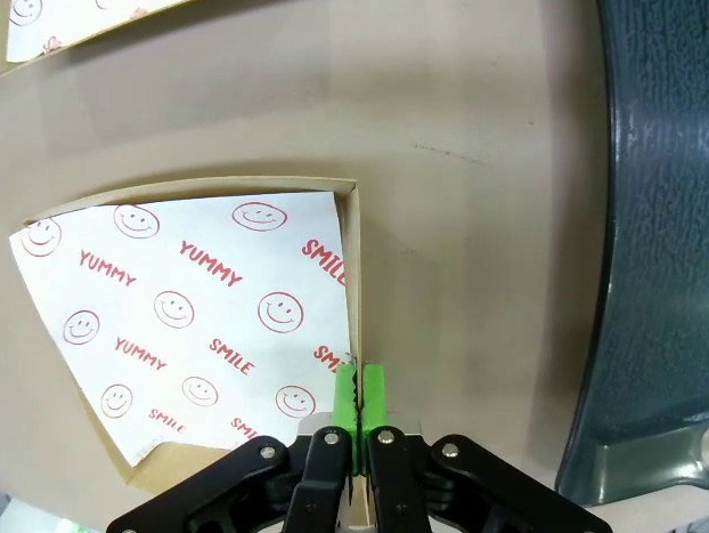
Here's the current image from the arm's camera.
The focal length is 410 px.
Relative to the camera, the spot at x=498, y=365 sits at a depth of 15.5 centimeters.
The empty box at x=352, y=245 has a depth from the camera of 13.8 centimeters.
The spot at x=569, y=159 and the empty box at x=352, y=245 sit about 8.1 centimeters from each other.
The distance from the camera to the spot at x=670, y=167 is 11.7 centimeters.
